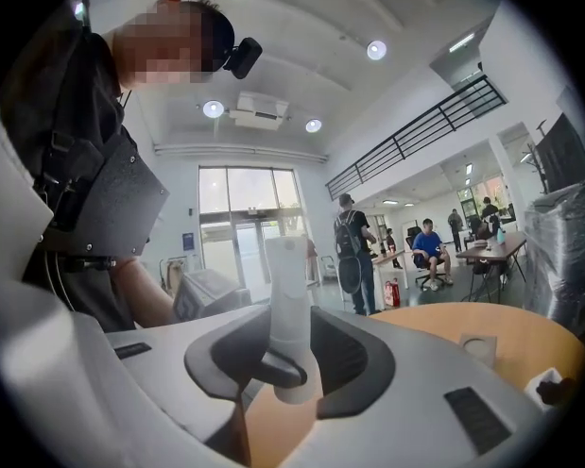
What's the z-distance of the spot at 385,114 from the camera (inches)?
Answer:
154.0 in
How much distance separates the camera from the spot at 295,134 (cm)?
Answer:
654.1 cm
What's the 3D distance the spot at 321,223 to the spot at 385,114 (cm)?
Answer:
549.9 cm
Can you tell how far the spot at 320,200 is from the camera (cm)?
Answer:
721.5 cm
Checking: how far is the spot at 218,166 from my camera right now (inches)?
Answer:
213.2 in
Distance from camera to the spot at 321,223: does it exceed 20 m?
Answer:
no
